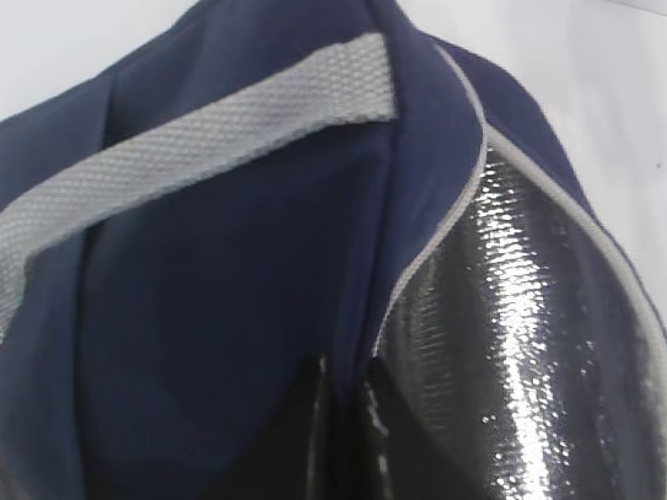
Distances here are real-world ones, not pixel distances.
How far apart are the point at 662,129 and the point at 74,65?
1.628ft

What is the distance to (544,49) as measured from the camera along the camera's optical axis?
0.52 m

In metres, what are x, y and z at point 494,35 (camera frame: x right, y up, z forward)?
(0.131, 0.175, 0.494)

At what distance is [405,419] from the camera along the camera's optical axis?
9.2 cm

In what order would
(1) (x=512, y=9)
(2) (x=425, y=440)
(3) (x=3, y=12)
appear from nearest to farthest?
(2) (x=425, y=440), (3) (x=3, y=12), (1) (x=512, y=9)

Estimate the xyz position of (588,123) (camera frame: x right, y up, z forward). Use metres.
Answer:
(0.216, 0.107, 0.513)

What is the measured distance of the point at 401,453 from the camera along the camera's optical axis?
0.08 meters

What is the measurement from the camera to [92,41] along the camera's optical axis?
1.126 feet

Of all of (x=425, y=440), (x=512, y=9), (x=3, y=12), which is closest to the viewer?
(x=425, y=440)

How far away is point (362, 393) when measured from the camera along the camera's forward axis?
10.0cm

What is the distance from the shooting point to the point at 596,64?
1.773 feet

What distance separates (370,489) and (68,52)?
33.0 cm

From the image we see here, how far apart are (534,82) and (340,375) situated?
45.3cm

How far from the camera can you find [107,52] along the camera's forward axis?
343 mm

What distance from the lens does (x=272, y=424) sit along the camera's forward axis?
0.295 feet

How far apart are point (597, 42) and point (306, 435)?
1.857ft

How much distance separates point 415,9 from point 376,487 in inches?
17.63

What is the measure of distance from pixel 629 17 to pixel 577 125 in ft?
0.53

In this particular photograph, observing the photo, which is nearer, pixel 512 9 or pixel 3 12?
pixel 3 12

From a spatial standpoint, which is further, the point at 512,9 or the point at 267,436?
the point at 512,9

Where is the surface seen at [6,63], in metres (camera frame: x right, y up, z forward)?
(-0.172, 0.098, 0.319)

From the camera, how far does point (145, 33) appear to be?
1.171 ft
